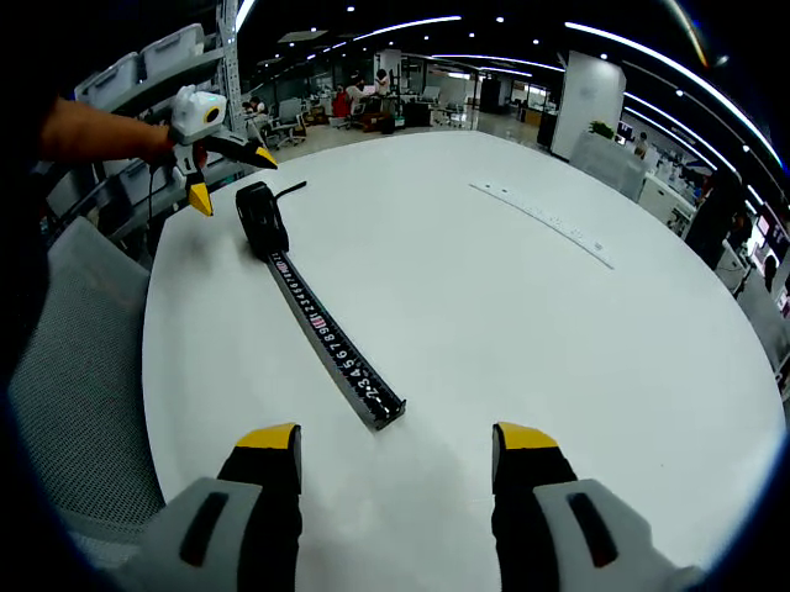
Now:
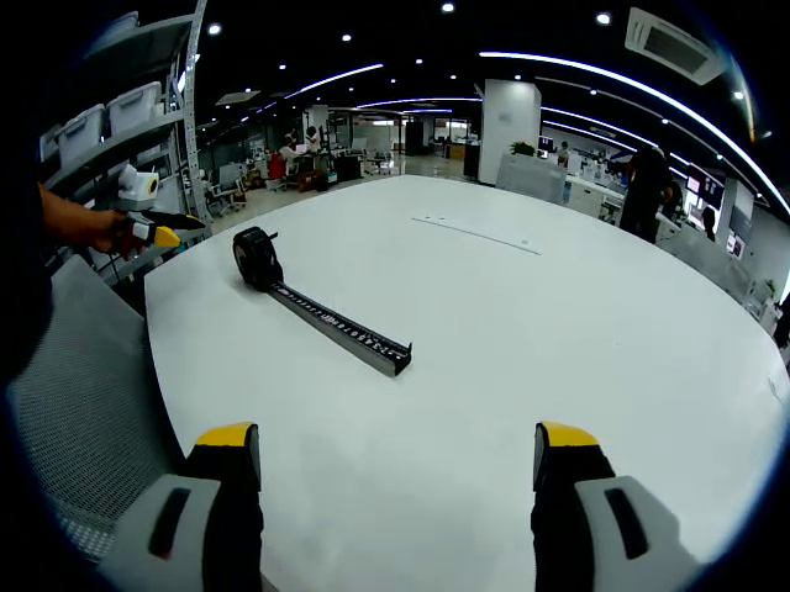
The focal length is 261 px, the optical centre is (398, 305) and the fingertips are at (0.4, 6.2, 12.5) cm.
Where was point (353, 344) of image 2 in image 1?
[331, 362]
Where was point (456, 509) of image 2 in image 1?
out of view
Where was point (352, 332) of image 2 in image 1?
[335, 345]
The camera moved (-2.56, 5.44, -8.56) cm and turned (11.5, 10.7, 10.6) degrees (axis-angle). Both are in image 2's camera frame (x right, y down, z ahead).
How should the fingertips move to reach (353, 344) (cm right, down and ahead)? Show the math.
In image 1: (331, 362)
Lens distortion: small
With the camera's turn undone = (331, 362) rotated by (-11.5, -10.7, -10.6) degrees = (287, 445)
Parallax in y = 445 − 344 = 101 px
Pixels from centre = 445 − 305 = 140 px
Depth = (focal length × move down − pixels from centre × move ahead) / parallax = (261 × 5.44 − 140 × (-8.56)) / 101 = (1419.84 − (-1198.4)) / 101 = 2618.24 / 101 = 25.9 cm
Right of the camera ≈ -4.6 cm
Down from the camera ≈ 4.0 cm
From the fingertips = (right, down, depth) − fingertips = (-4.6, 4.0, 25.9) − (0.4, 6.2, 12.5) = (-5.0, -2.2, 13.4) cm
Between the fingers? no
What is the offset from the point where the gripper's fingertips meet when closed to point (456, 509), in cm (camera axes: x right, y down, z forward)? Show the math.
In image 1: out of view, so can't triangulate
Estimated depth ≈ 13.3 cm
Right of the camera ≈ 3.9 cm
Down from the camera ≈ 13.9 cm
From the fingertips = (right, down, depth) − fingertips = (3.9, 13.9, 13.3) − (0.4, 6.2, 12.5) = (3.5, 7.7, 0.8) cm
Between the fingers? no
